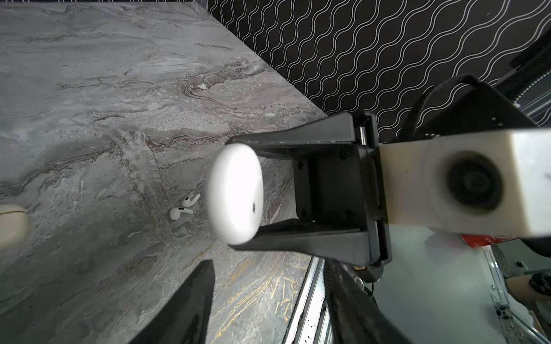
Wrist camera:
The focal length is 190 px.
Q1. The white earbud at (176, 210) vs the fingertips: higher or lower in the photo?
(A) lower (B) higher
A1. B

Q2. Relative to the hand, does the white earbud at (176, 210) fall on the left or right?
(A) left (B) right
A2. A

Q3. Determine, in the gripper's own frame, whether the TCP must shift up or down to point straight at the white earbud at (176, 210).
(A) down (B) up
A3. A

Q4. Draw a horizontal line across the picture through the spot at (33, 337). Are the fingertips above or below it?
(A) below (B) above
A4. B

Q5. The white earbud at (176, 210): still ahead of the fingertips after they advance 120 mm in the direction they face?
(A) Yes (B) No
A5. A

